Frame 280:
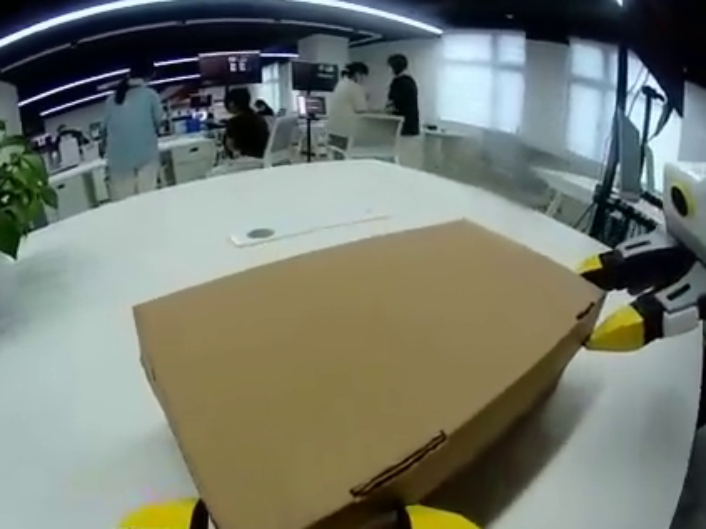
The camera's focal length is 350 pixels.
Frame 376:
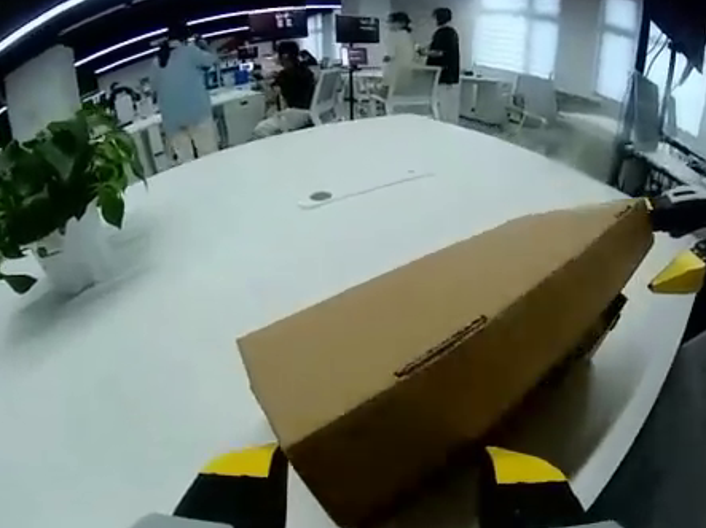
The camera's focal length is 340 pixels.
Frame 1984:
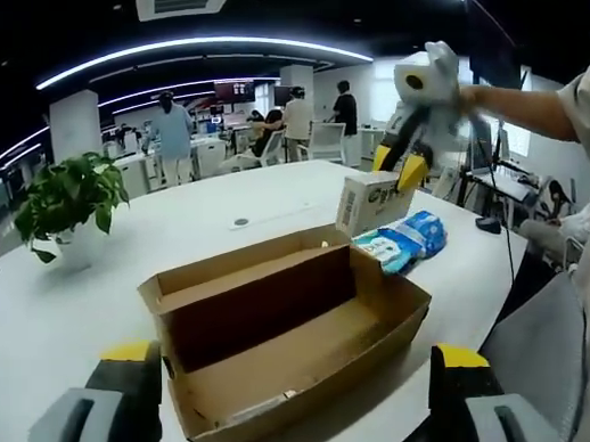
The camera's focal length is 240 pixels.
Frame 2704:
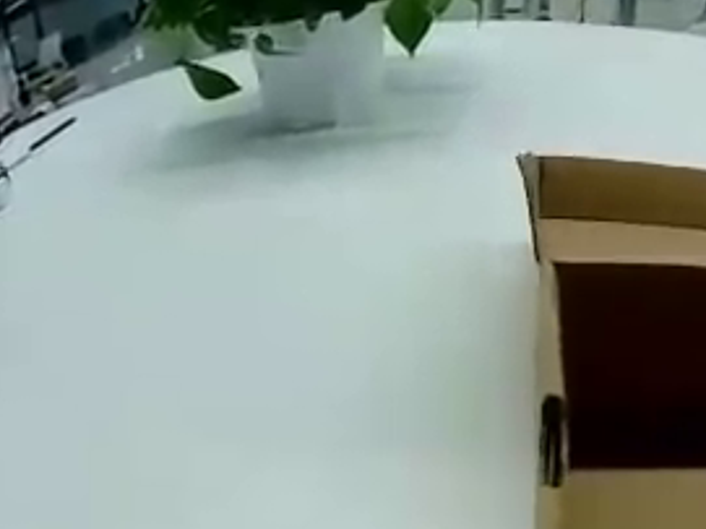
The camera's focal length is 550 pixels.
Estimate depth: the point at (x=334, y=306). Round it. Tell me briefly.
It's about 33 centimeters away.
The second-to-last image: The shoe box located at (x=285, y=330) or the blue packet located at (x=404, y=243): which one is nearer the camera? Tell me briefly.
The shoe box is closer to the camera.
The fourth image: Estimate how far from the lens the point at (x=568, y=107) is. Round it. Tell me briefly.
Around 54 centimeters.
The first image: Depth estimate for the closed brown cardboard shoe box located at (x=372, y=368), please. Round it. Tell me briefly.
The camera is 13 centimeters from the closed brown cardboard shoe box located at (x=372, y=368).
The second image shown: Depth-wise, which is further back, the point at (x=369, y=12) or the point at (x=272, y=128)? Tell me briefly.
The farther one is the point at (x=369, y=12).
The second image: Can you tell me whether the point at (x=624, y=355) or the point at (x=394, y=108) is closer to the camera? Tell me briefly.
I'd say the point at (x=624, y=355).
